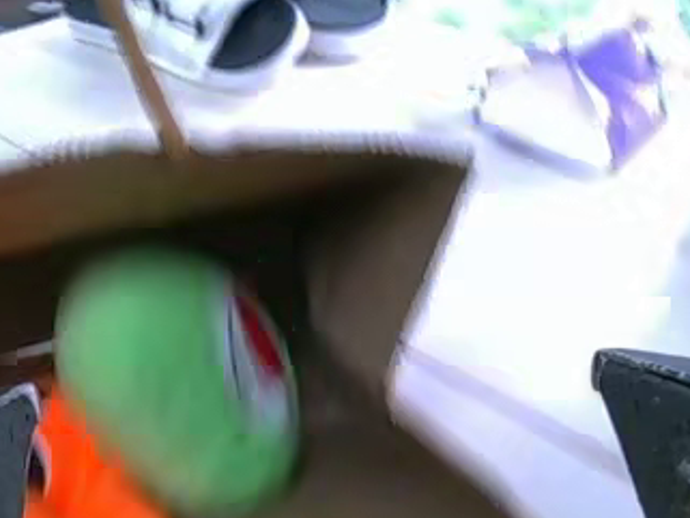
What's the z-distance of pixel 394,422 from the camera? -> approx. 27.8 centimetres
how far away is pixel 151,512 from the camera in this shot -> approx. 23.6 centimetres
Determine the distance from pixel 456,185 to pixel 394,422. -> approx. 9.2 centimetres
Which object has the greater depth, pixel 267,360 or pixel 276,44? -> pixel 276,44
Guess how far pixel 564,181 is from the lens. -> approx. 51.8 centimetres
